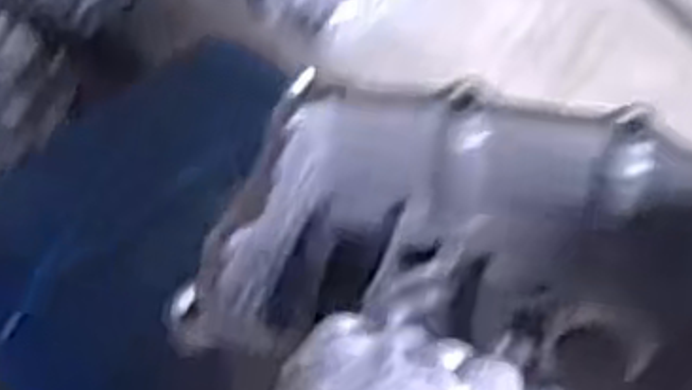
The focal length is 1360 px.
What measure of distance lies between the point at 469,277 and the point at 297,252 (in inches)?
3.42

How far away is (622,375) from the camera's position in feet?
2.097

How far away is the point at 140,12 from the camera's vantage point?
1.175 metres

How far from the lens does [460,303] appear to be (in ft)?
2.255

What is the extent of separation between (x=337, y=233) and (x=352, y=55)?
41.8 cm

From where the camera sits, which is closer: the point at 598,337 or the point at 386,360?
the point at 386,360

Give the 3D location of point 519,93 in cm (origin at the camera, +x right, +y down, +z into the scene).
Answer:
(14.0, -8.2, 110.1)

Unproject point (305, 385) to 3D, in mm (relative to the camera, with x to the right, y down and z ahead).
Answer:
(-16, 74, 528)

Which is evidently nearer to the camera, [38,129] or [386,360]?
[386,360]

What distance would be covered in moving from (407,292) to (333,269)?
0.057m

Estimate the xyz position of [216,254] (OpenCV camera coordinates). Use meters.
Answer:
(-0.057, 0.026, 0.596)

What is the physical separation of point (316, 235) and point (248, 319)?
3.79 inches

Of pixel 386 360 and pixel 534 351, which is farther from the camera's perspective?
pixel 534 351

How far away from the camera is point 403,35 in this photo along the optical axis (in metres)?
1.105

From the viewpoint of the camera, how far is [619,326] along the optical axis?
648 mm

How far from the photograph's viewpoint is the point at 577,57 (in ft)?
3.579

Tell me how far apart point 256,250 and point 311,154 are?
0.061 m

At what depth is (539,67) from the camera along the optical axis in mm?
1097

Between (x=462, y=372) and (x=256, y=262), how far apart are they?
13.3 cm

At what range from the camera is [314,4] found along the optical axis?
1.089 metres

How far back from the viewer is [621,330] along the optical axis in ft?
2.122

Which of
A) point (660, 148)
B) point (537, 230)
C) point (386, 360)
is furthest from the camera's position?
point (537, 230)

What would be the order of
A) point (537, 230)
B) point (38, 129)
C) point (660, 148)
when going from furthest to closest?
point (38, 129) > point (537, 230) > point (660, 148)
